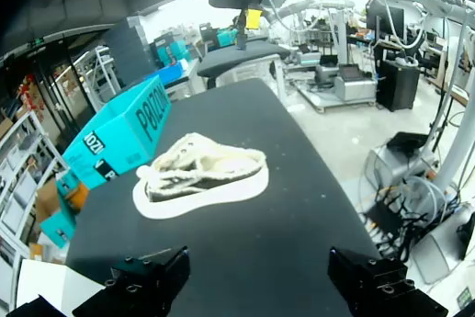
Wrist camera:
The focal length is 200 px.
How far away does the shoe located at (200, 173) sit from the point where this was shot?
about 26.2 centimetres
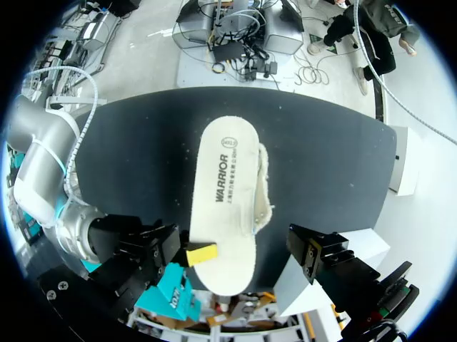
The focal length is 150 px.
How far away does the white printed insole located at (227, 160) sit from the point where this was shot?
about 16.1 centimetres
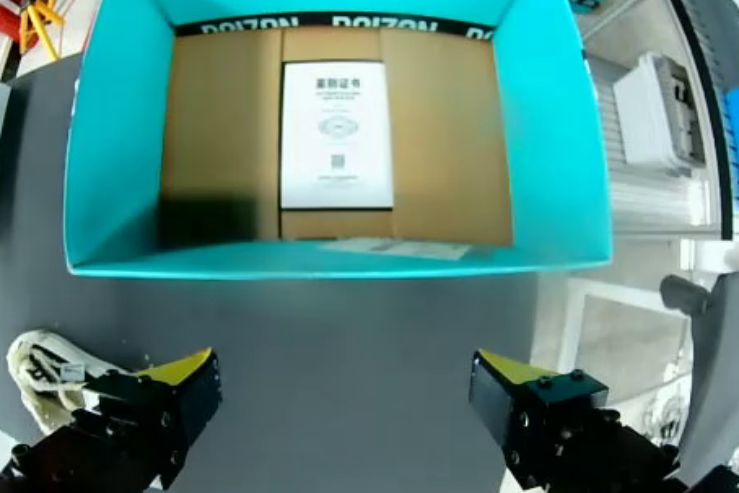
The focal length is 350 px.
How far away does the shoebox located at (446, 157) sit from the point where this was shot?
about 34.5 centimetres
